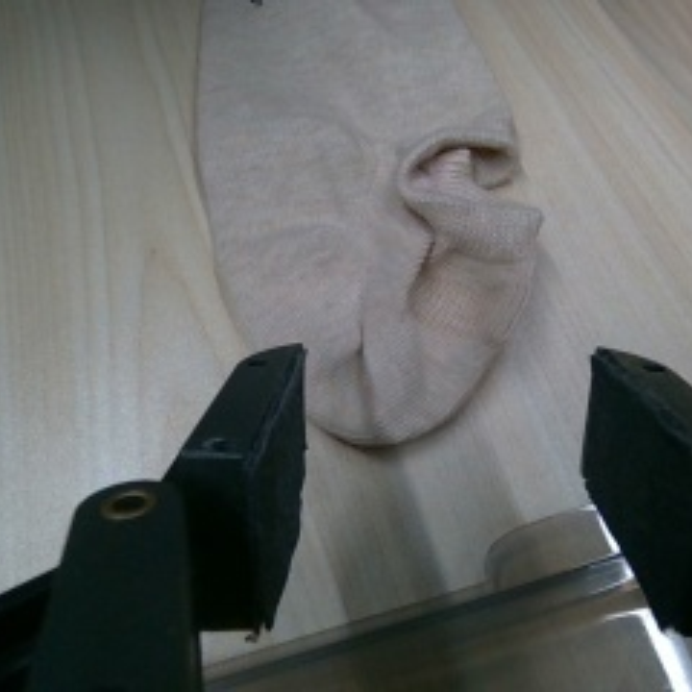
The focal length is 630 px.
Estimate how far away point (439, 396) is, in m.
0.138
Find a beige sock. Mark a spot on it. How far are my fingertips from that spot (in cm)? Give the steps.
Where the fingertips would meet: pixel (435, 382), depth ~ 11.2 cm
Beige sock: pixel (376, 255), depth ~ 15.6 cm
Ahead = object depth - fingertip depth = 15.6 - 11.2 = 4.4 cm
Right of the fingertips ~ -1.1 cm
Down from the fingertips ~ -2.9 cm
Straight-line distance = sqrt(ahead**2 + right**2 + down**2) = sqrt(4.4**2 + (-1.1)**2 + (-2.9)**2) = 5.4 cm
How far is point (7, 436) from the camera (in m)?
0.134
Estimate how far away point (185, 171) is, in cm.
16.8
